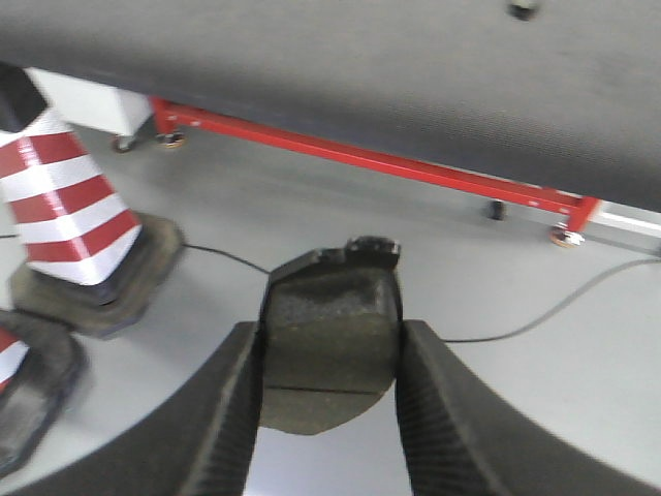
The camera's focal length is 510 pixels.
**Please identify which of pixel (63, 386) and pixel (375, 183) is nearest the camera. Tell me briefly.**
Pixel (63, 386), I think.

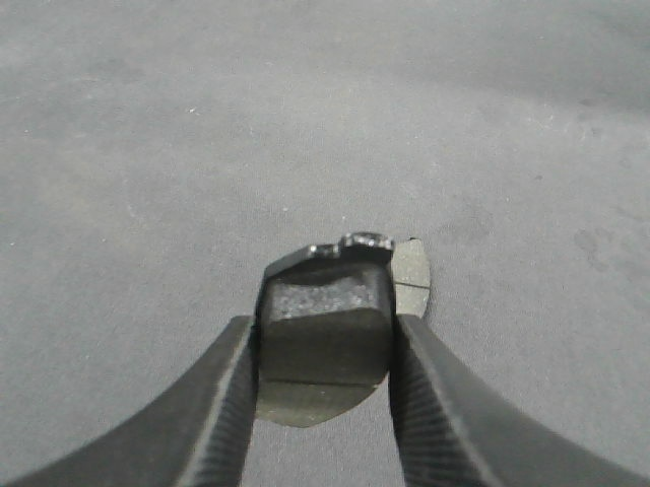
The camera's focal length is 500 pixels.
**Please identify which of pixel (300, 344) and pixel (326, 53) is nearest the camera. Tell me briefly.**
Pixel (300, 344), I think.

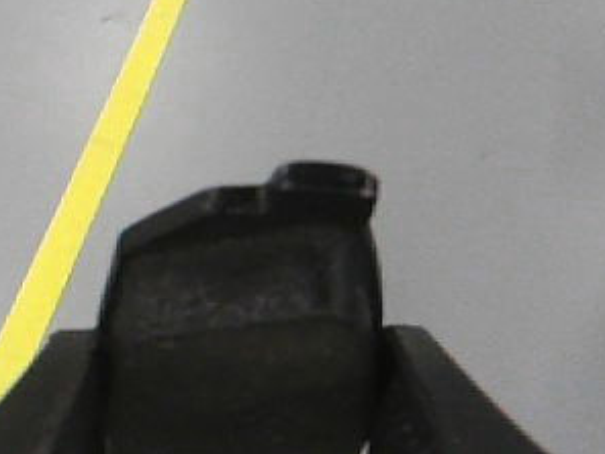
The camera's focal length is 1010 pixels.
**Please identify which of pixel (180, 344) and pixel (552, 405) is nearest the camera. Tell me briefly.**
Pixel (180, 344), I think.

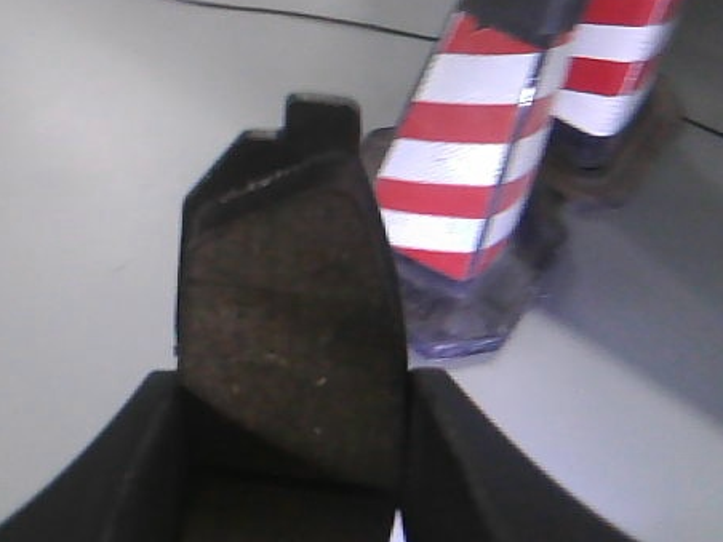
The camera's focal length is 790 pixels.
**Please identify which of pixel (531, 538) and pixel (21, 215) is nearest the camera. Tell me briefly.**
Pixel (531, 538), I think.

